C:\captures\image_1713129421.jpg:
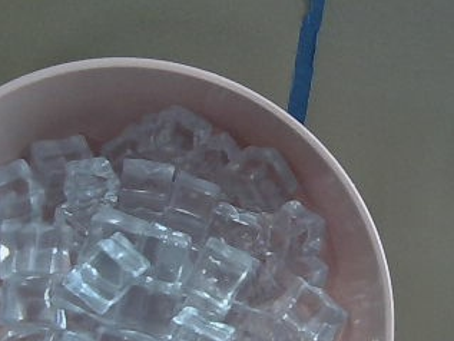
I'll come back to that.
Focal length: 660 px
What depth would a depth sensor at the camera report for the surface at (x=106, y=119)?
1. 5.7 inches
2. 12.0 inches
2
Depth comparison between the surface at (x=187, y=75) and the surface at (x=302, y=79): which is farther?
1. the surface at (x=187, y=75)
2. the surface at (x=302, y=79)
2
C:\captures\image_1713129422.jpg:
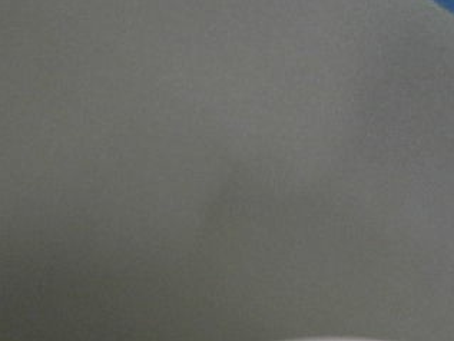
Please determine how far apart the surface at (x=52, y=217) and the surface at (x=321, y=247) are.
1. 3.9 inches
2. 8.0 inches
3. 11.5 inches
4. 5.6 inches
1
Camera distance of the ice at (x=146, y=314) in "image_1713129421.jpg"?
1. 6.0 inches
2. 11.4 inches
2
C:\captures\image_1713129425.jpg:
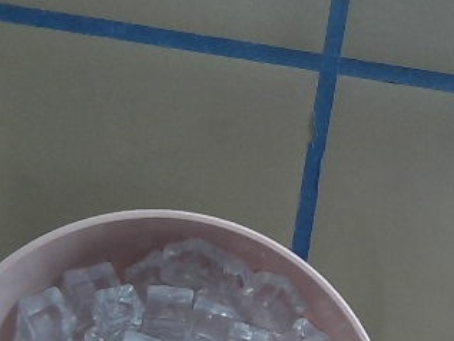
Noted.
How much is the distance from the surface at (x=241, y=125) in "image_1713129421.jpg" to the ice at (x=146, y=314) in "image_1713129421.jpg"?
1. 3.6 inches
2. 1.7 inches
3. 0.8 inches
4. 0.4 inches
1
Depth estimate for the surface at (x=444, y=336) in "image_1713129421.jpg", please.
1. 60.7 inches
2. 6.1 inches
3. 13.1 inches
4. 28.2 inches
3
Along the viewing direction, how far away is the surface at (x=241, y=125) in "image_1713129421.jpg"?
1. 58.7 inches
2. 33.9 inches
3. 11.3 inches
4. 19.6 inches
3
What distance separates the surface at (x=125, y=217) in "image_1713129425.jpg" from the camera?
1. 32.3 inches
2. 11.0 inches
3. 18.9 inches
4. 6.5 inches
2
